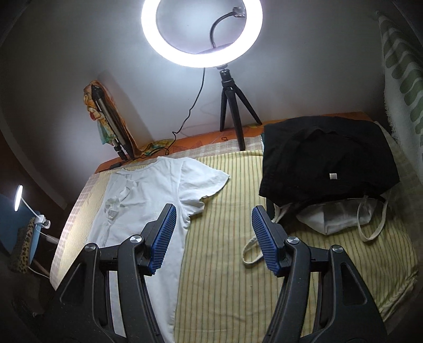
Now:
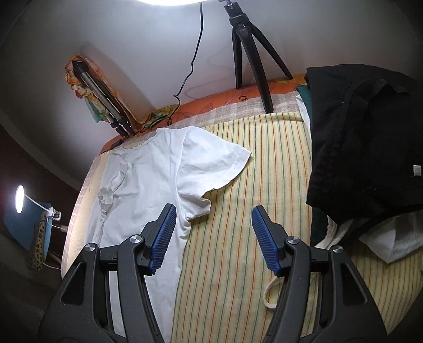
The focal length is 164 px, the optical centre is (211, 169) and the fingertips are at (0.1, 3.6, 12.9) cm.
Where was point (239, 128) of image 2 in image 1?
[221, 160]
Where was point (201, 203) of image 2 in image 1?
[198, 204]
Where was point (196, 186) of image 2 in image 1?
[194, 195]
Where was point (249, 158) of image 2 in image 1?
[228, 179]
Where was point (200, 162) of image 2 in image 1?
[195, 181]
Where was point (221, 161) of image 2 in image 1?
[210, 181]
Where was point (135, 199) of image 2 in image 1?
[142, 207]
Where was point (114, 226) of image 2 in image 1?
[122, 228]
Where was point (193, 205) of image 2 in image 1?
[192, 206]
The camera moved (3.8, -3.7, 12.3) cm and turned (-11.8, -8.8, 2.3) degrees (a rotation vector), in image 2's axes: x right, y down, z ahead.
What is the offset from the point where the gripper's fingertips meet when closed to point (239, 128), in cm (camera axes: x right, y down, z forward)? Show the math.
Same point in image 1: (221, 160)
Lens distortion: small
Corrected for the turn = (221, 160) rotated by (11.8, 8.8, -2.3) degrees = (247, 124)
Shift in x = 247 - 239 = 8 px, too small to triangulate
Depth by eye: about 26.5 cm
Right of the camera: about 4.6 cm
Down from the camera: about -6.8 cm
From the fingertips = (right, down, depth) - fingertips = (4.6, -6.8, 26.5) - (0.1, 3.6, 12.9) = (4.5, -10.4, 13.6) cm
Between the fingers? no
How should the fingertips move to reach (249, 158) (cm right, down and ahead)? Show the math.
Same point in image 1: (228, 179)
Lens distortion: small
Corrected for the turn = (228, 179) rotated by (11.8, 8.8, -2.3) degrees = (254, 144)
Shift in y = 144 - 158 = -14 px
Pixels from centre = 144 - 169 = -25 px
Depth = (focal length * move down - pixels from centre * move ahead) / shift = (164 * (-3.7) - (-25) * 12.3) / (-14) = (-606.8 - (-307.5)) / (-14) = -299.3 / (-14) = 21.4 cm
Right of the camera: about 5.2 cm
Down from the camera: about -1.4 cm
From the fingertips = (right, down, depth) - fingertips = (5.2, -1.4, 21.4) - (0.1, 3.6, 12.9) = (5.1, -5.0, 8.5) cm
Between the fingers? no
